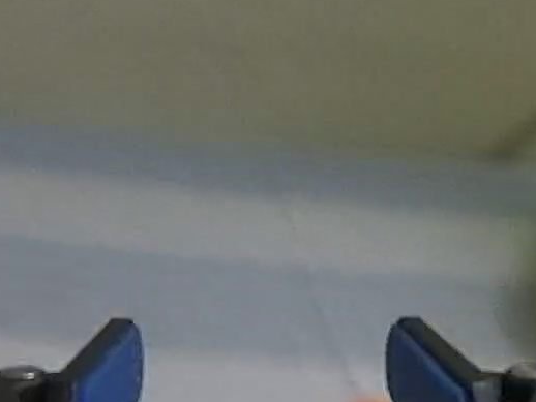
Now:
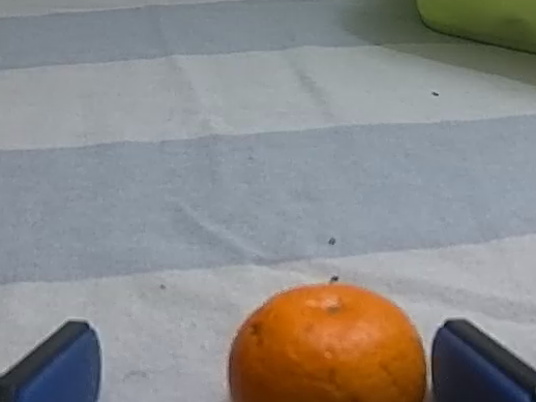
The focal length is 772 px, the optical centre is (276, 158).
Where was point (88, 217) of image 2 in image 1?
out of view
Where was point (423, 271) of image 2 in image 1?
out of view
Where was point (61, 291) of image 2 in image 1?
out of view
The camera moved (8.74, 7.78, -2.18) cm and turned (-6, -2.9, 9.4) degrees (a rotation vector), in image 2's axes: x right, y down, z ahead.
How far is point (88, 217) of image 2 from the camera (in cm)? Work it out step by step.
Match in image 1: out of view, so can't triangulate
Depth by eye ≈ 21.1 cm
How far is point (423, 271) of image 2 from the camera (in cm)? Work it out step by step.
Match in image 1: out of view, so can't triangulate
Depth by eye ≈ 19.4 cm
